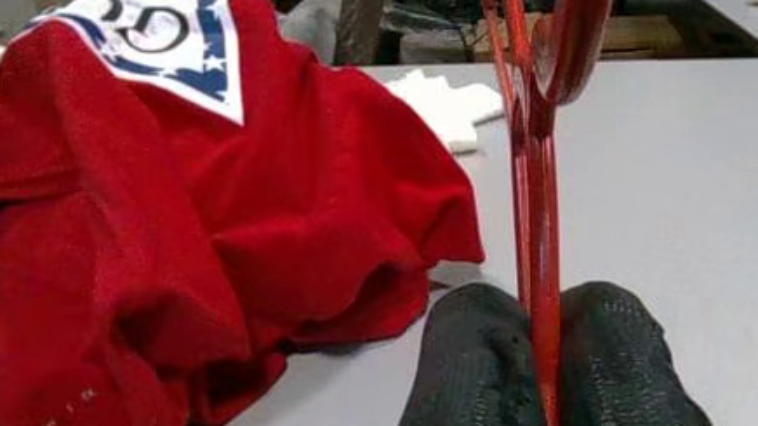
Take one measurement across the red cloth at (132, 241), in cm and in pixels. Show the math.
Real size: about 18.1 cm
Opposite edges: (11, 45), (238, 412)
Apparent size = sqrt((238 - 11)^2 + (412 - 45)^2) = 432 px
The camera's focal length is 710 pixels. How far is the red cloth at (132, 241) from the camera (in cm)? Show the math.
Distance from the camera = focal length * real size / apparent size = 710 * 18.1 / 432 = 29.7 cm
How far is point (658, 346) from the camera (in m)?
0.076
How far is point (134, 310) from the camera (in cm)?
23.2
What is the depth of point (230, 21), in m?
0.354
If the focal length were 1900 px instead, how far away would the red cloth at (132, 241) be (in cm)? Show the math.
Distance from the camera = focal length * real size / apparent size = 1900 * 18.1 / 432 = 79.6 cm
